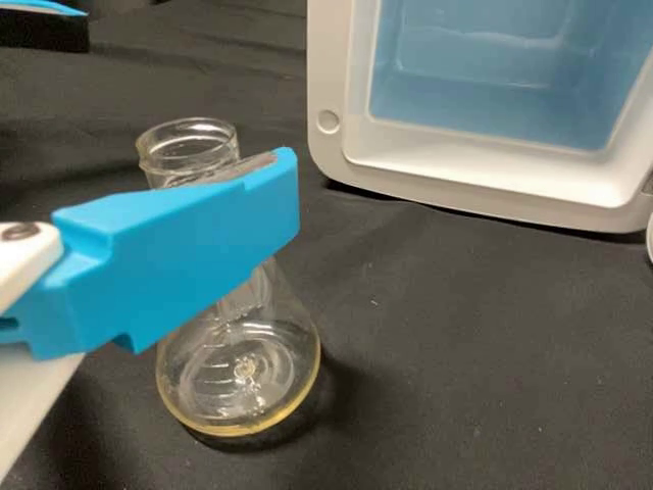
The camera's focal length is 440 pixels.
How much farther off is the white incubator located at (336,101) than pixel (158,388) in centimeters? ~10.8 cm
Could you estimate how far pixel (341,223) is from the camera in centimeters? ~34.9 cm
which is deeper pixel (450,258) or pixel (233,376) Pixel (450,258)
